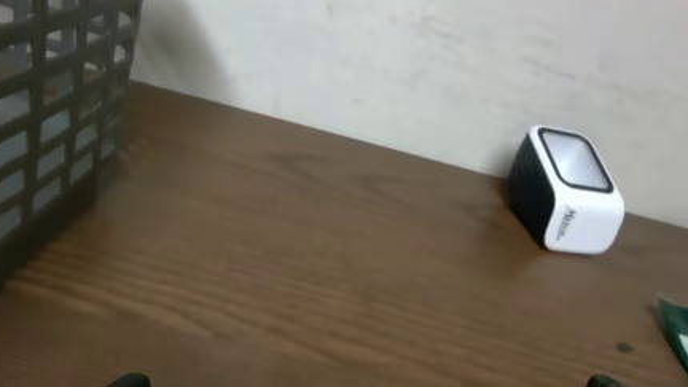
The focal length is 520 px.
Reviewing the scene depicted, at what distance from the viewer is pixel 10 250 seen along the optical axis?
303mm

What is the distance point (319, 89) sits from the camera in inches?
23.54

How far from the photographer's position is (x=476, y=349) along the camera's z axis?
1.180 feet

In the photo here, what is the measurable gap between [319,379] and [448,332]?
0.112 metres

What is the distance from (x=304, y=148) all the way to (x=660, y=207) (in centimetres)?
45.9

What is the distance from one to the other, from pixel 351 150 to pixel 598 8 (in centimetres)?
30.0

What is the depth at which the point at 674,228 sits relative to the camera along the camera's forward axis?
648 millimetres

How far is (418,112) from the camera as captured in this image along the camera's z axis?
1.980ft

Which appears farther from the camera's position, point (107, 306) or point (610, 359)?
point (610, 359)

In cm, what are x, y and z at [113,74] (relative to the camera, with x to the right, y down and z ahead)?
(-14.9, -7.7, 34.5)

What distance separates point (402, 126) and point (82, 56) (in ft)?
1.253

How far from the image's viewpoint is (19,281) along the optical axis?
0.311 m

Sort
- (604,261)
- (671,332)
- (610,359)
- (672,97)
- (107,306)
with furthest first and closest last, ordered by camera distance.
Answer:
(672,97) > (604,261) > (671,332) > (610,359) > (107,306)

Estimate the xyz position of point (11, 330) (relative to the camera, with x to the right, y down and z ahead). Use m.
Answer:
(-0.180, 0.074, 0.281)

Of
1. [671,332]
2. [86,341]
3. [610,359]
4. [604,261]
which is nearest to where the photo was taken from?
[86,341]

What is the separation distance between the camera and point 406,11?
0.552 m

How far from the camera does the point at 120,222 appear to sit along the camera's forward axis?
38.2cm

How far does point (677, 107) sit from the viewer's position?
22.90 inches

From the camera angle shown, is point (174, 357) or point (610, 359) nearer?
point (174, 357)

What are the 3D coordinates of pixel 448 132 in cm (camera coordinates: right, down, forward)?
(12.4, -7.1, 61.4)

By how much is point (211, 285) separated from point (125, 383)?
0.882ft

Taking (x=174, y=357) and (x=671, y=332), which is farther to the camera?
(x=671, y=332)

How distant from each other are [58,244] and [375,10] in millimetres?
379
